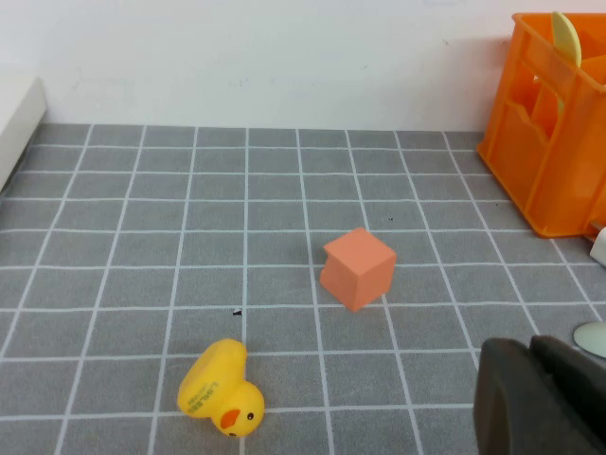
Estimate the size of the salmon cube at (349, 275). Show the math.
Real size ≈ 5.0 cm
Edge pixels: (334, 296), (378, 239)
Size in the image = sqrt((378 - 334)^2 + (296 - 239)^2) = 72 px
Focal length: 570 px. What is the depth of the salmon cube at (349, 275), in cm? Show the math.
Depth = focal length * real size / size in the image = 570 * 5.0 / 72 = 39.6 cm
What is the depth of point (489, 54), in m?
0.53
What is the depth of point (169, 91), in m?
0.54
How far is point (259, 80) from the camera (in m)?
0.54
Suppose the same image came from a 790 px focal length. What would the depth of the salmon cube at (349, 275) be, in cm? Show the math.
Depth = focal length * real size / size in the image = 790 * 5.0 / 72 = 54.9 cm
